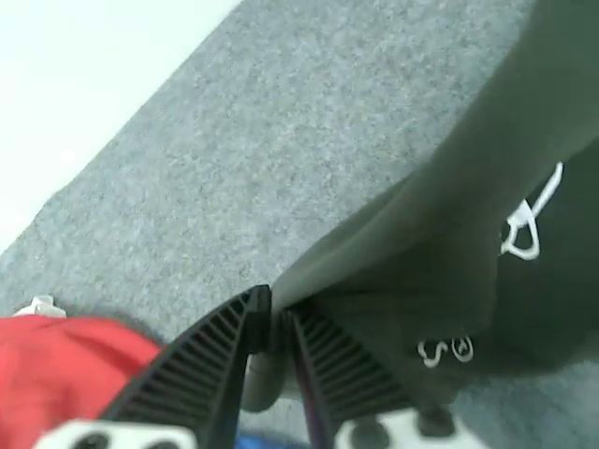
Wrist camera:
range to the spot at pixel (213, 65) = 40 centimeters
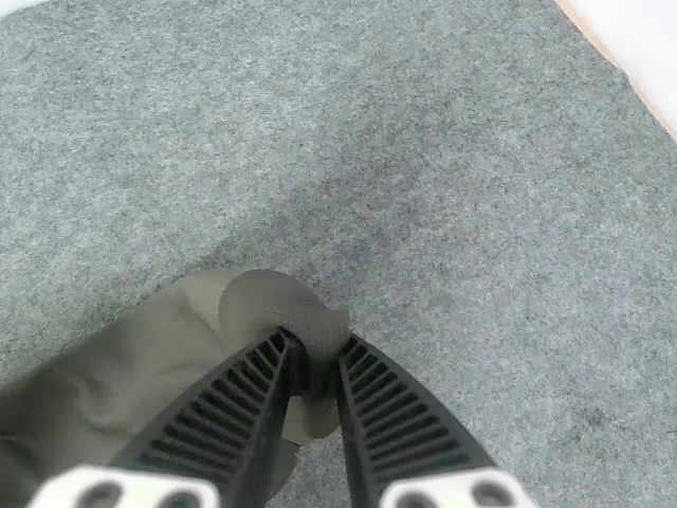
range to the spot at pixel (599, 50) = 40 centimeters
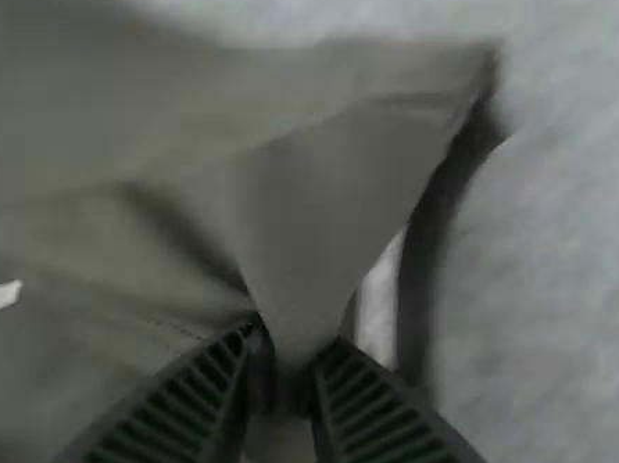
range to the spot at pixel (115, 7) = 21 centimeters
